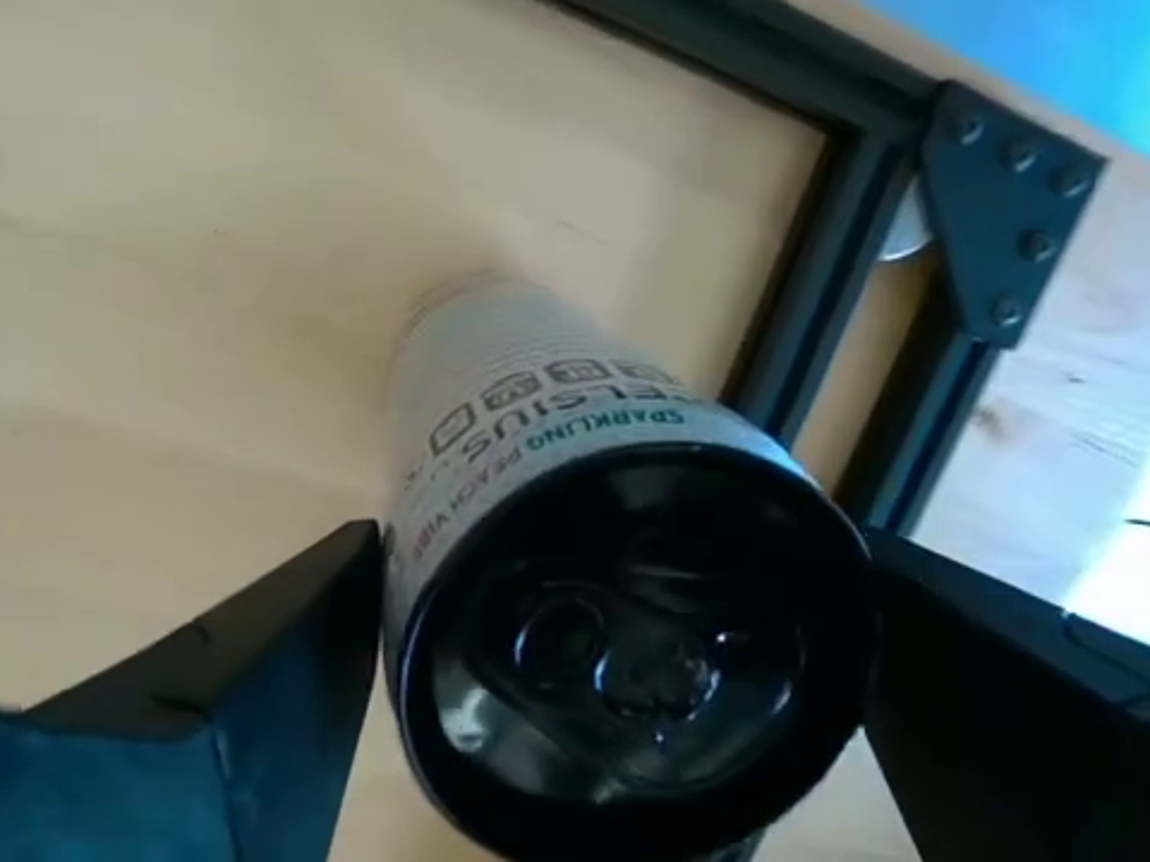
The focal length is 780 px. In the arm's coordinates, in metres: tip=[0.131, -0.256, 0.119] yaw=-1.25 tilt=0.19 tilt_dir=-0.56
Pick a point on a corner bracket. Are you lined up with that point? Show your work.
Corner bracket: pixel (1000, 178)
Spot straight below the gripper: (594, 563)
Gap right in the picture ~ 0.140 m
Gap up in the picture ~ 0.062 m
Picture right, in the arm's axes = (cos(yaw), sin(yaw)) = (cos(-1.25), sin(-1.25)) = (0.315, -0.949)
Picture up, in the arm's axes = (-sin(yaw), cos(yaw)) = (0.949, 0.315)
Move = gap right * picture right + gap up * picture up = 0.140 * (0.315, -0.949) + 0.062 * (0.949, 0.315) = (0.103, -0.113) m
Target = tip + move = (0.131, -0.256) + (0.103, -0.113) = (0.234, -0.369) m
Length of the move = sqrt(0.103**2 + (-0.113)**2) = 0.153 m
Lined up (within 0.02 m)? 0.153 >= 0.02, so no
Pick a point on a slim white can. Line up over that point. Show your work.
Slim white can: pixel (580, 444)
Spot straight below the gripper: (594, 563)
Gap right in the picture ~ -0.007 m
Gap up in the picture ~ 0.023 m
Picture right, in the arm's axes = (cos(yaw), sin(yaw)) = (cos(-1.25), sin(-1.25)) = (0.315, -0.949)
Picture up, in the arm's axes = (-sin(yaw), cos(yaw)) = (0.949, 0.315)
Move = gap right * picture right + gap up * picture up = -0.007 * (0.315, -0.949) + 0.023 * (0.949, 0.315) = (0.020, 0.014) m
Target = tip + move = (0.131, -0.256) + (0.020, 0.014) = (0.151, -0.242) m
Length of the move = sqrt(0.020**2 + 0.014**2) = 0.024 m
Already lined up (within 0.02 m)? 0.024 >= 0.02, so no
